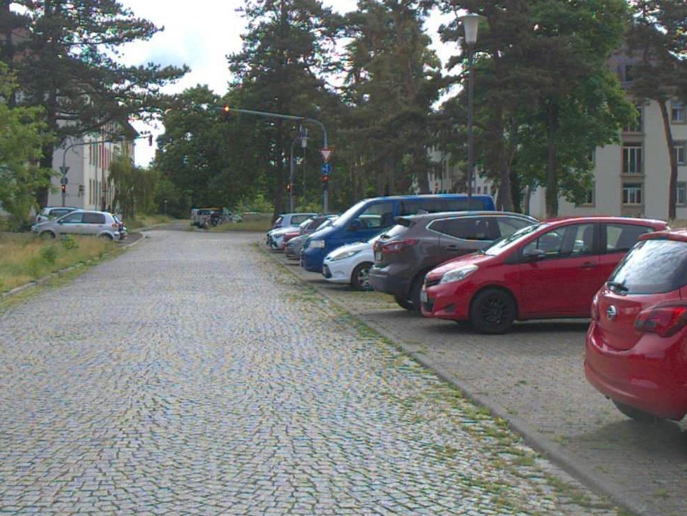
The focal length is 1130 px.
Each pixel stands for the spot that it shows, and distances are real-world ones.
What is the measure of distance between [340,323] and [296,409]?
8.09 metres

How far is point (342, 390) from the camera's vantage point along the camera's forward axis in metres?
9.91

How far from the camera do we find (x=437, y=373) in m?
11.7

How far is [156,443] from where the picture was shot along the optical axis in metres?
7.58

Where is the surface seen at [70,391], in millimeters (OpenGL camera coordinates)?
(-2333, -1087, -9621)

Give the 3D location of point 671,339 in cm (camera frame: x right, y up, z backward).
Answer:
(216, -51, -762)

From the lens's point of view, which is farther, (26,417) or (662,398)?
(26,417)

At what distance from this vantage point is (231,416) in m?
8.48

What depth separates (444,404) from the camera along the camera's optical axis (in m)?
9.78

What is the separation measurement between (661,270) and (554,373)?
2875mm

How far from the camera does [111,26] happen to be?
67630mm

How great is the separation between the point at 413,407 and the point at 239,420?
1569 millimetres

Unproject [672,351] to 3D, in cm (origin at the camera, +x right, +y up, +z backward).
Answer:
(215, -58, -755)

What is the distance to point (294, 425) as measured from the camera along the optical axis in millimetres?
8214

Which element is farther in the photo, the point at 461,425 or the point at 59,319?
the point at 59,319

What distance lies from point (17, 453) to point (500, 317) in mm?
8993

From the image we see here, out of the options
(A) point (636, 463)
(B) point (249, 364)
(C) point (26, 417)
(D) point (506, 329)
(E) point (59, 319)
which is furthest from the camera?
(E) point (59, 319)

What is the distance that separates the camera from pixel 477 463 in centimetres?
746

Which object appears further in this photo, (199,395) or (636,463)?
(199,395)

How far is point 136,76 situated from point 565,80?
2830cm

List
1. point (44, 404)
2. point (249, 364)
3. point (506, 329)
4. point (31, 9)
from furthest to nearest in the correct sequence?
point (31, 9), point (506, 329), point (249, 364), point (44, 404)

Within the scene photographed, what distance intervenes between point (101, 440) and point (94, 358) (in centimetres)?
442

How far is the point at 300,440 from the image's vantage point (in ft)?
25.2
